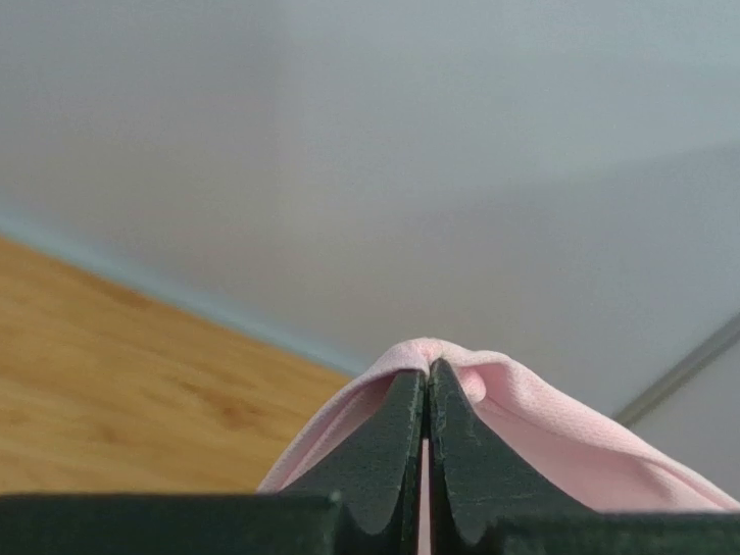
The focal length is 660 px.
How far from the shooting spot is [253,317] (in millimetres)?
978

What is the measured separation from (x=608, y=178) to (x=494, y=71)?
0.226 m

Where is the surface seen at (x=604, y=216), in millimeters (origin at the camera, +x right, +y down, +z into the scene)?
(329, -85, 902)

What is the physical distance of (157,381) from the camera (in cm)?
87.3

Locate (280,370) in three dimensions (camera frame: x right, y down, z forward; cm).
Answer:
(-13.5, 14.3, 102.6)

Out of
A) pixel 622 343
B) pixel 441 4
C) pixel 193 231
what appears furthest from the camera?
pixel 622 343

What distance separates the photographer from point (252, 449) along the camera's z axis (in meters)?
0.880

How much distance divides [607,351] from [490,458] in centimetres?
106.0

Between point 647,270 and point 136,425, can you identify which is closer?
point 136,425

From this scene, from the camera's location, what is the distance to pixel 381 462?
0.088 meters

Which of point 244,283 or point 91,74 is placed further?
point 244,283

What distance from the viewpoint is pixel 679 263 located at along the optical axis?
0.962 metres

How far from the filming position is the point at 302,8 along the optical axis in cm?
70.6

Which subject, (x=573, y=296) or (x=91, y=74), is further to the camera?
(x=573, y=296)

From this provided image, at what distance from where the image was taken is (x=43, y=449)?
717 millimetres

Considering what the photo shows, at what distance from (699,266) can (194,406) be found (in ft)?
2.489

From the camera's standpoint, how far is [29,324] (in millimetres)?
826

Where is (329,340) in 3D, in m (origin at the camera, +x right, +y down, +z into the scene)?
(-0.060, 0.096, 1.020)

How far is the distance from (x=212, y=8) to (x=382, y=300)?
0.454 meters

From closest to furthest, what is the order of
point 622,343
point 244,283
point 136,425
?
point 136,425 < point 244,283 < point 622,343

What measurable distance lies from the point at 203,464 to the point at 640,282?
0.673 metres

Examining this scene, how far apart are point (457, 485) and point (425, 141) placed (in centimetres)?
76.1

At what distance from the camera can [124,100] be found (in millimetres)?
757
